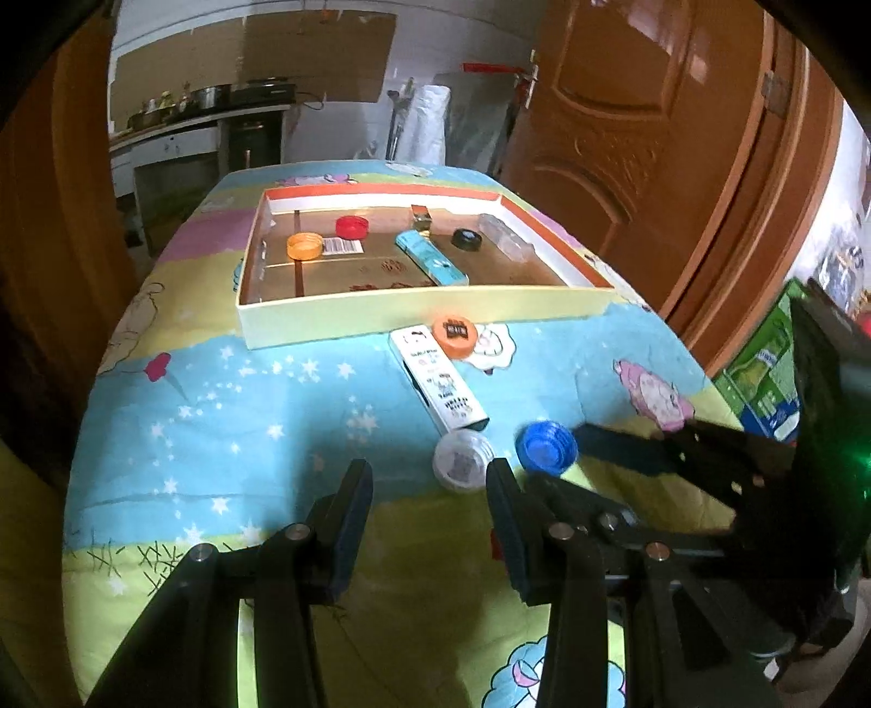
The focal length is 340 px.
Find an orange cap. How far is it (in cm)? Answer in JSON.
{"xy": [455, 333], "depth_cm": 20.7}
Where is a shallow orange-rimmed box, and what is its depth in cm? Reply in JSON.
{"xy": [270, 323], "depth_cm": 17.3}
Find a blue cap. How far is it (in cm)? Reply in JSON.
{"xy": [545, 446], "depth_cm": 17.3}
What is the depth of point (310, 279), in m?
0.233
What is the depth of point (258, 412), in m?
0.156
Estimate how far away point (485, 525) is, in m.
0.142
